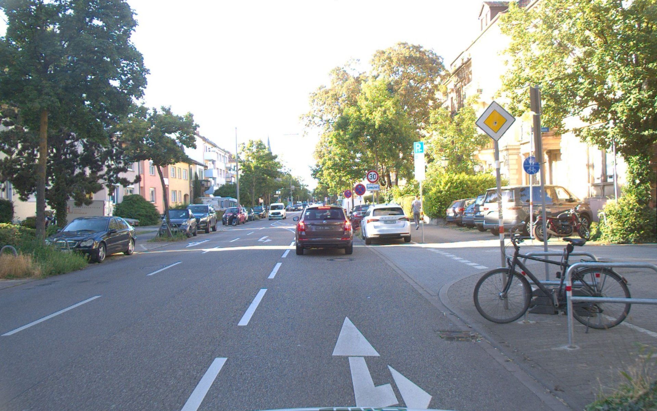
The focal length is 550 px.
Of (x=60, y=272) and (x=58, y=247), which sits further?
(x=58, y=247)

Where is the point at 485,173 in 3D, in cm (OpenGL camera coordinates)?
(1039, 185, -3790)

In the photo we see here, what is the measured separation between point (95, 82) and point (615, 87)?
579 inches

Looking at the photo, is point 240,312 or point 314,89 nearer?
point 240,312

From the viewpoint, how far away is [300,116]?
50412 millimetres

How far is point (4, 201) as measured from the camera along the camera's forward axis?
2747cm

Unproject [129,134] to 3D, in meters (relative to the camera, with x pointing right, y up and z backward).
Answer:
(-9.60, 3.04, -25.93)

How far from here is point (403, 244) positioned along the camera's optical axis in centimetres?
2028

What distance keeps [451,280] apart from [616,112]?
12112 millimetres

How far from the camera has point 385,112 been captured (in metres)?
26.0

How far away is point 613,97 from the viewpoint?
18.7 meters

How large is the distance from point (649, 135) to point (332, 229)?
11.2 meters

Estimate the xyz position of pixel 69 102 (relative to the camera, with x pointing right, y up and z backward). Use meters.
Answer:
(-8.33, 3.00, -17.41)

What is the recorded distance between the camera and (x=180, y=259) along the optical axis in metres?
17.0

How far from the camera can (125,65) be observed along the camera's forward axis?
16.9 meters

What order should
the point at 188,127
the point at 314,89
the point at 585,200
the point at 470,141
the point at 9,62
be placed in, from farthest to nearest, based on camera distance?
the point at 314,89 → the point at 470,141 → the point at 188,127 → the point at 585,200 → the point at 9,62

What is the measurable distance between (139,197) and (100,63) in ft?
125

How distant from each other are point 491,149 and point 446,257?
26.6 metres

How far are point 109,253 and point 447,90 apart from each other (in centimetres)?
4645

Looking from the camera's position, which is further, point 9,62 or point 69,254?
point 69,254

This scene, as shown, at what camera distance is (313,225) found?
1573 centimetres

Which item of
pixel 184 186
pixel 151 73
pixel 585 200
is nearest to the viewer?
pixel 151 73

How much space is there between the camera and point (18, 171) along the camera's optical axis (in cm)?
2638
